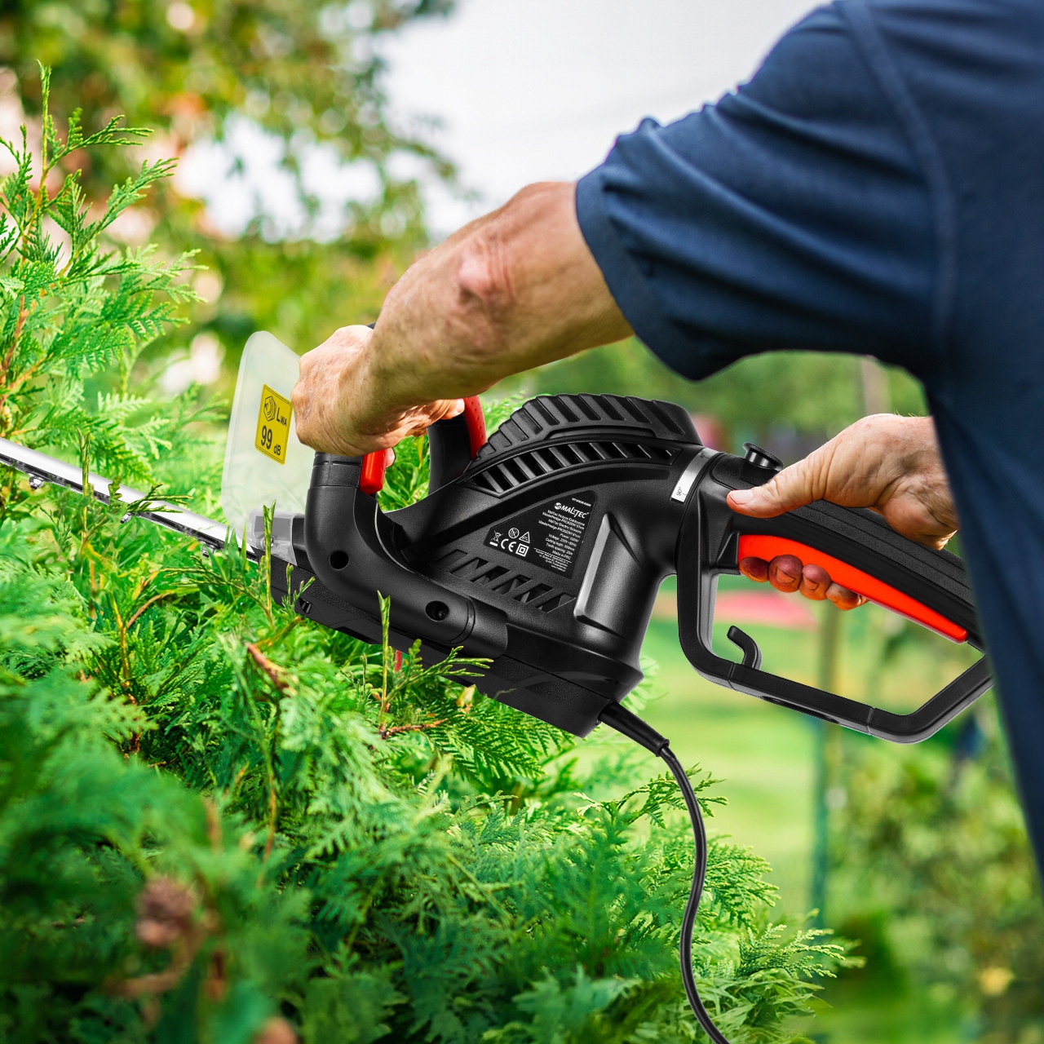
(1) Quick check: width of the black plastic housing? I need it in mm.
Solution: The estimated width of the black plastic housing is 211 mm.
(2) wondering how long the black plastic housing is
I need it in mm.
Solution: Judging from the image, the black plastic housing is about 432 mm long.
